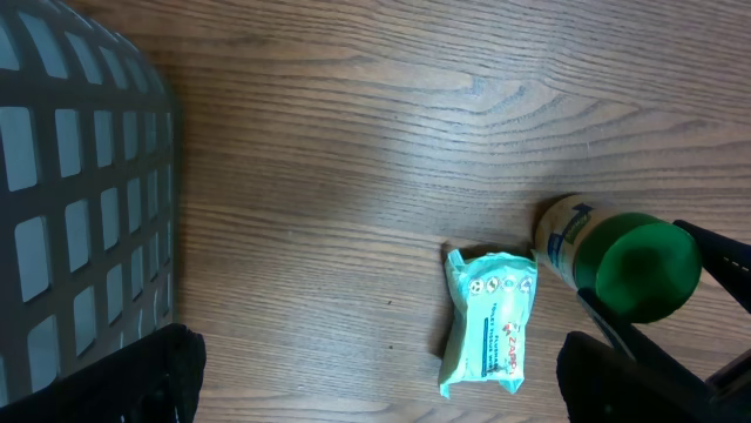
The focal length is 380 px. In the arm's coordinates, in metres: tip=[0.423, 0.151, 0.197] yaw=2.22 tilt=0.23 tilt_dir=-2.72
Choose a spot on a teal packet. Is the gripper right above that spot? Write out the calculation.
Teal packet: at (491, 280)
Where the gripper would land: (361, 196)
Gap right in the picture: about 0.097 m
Gap up in the picture: about -0.059 m
Picture right, in the arm's axes = (cos(yaw), sin(yaw)) = (cos(2.22), sin(2.22)) = (-0.605, 0.797)
Picture up, in the arm's axes = (-sin(yaw), cos(yaw)) = (-0.797, -0.605)
Move = gap right * picture right + gap up * picture up = 0.097 * (-0.605, 0.797) + (-0.059) * (-0.797, -0.605) = (-0.012, 0.113) m
New position = tip + move = (0.423, 0.151) + (-0.012, 0.113) = (0.411, 0.264) m
Length of the move = sqrt((-0.012)^2 + 0.113^2) = 0.114 m
Lined up (within 0.02 m)? 0.114 >= 0.02, so no
